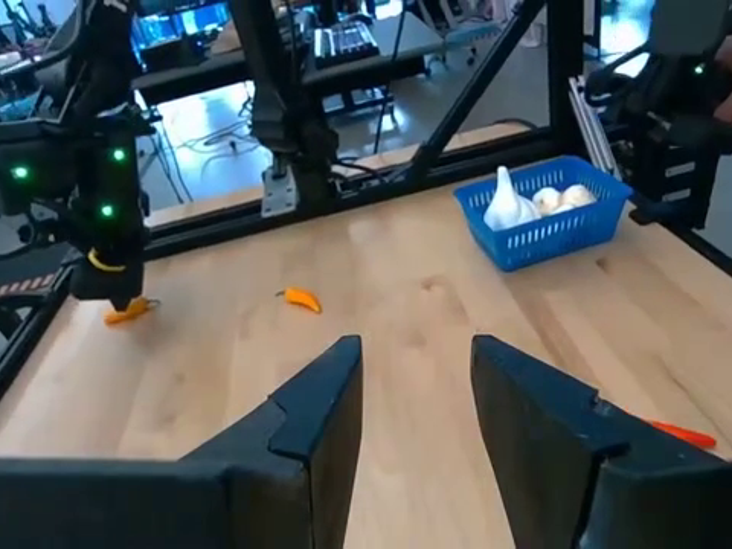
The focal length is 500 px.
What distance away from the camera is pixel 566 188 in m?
0.568

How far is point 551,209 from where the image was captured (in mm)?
524

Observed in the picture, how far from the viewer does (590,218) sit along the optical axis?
19.08 inches

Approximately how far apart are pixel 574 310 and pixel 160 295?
478mm

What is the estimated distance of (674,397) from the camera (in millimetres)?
346

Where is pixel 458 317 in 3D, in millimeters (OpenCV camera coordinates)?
(87, 41, 466)

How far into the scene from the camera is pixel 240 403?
0.438 m

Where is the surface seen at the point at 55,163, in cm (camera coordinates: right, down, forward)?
(-26.9, -9.6, 43.2)

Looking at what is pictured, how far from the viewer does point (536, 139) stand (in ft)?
2.357

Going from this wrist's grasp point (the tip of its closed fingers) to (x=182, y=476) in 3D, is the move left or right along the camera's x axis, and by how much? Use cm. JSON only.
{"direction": "left", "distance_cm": 2.5}

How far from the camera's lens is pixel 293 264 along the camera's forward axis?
611 mm

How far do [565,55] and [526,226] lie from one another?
290 millimetres

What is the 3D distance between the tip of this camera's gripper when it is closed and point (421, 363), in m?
0.326

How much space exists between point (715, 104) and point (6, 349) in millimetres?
743

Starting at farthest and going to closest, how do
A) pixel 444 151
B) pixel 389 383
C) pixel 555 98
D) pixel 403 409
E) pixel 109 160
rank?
pixel 444 151, pixel 555 98, pixel 109 160, pixel 389 383, pixel 403 409

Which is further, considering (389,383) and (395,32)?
(395,32)

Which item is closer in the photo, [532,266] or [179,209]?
[532,266]

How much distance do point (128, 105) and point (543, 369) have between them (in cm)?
50.4

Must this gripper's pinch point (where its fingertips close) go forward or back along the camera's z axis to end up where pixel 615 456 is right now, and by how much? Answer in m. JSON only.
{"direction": "back", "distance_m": 0.052}

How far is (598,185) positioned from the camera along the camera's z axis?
0.518m

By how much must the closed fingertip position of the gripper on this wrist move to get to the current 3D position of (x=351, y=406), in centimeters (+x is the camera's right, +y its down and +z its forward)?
(-1.5, 0.2, -2.4)

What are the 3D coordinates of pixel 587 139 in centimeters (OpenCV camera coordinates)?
(28.3, -17.2, 62.5)

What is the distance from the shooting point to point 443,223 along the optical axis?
0.613m

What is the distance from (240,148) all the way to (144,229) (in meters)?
3.371

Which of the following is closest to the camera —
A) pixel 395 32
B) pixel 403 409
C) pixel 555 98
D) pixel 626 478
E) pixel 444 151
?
pixel 626 478

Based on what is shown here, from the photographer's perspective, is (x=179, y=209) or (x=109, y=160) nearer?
(x=109, y=160)

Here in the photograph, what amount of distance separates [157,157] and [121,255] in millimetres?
3553
